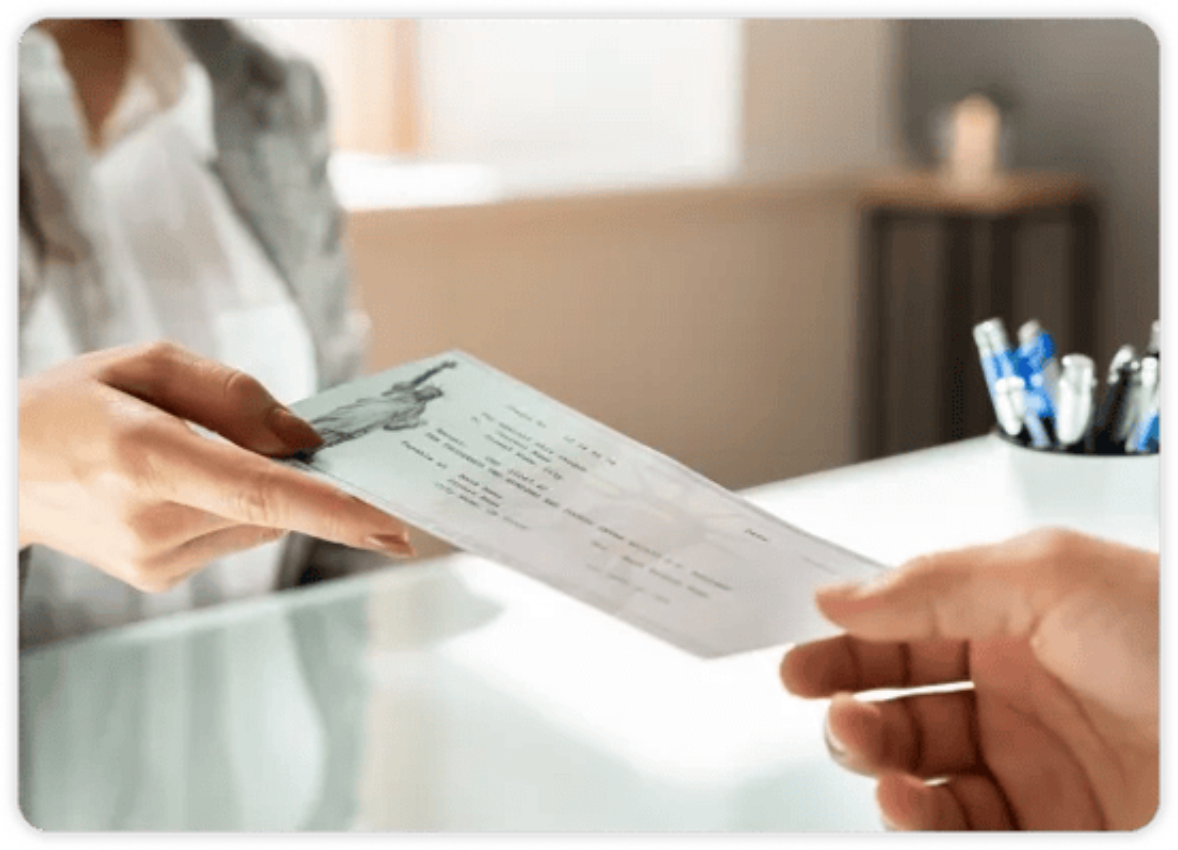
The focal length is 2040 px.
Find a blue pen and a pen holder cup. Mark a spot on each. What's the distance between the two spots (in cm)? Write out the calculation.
Blue pen: pixel (1040, 378), depth ≈ 109.7 cm
Pen holder cup: pixel (1085, 486), depth ≈ 104.4 cm
Difference in the image plane ≈ 5.8 cm
Depth difference = 109.7 − 104.4 = 5.3 cm
Straight-line distance = √(difference in the image plane² + depth difference²) = √(5.8² + 5.3²) = 7.9 cm
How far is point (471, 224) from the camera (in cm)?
119.5
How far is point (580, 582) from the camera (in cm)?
78.1
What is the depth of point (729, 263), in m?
1.162
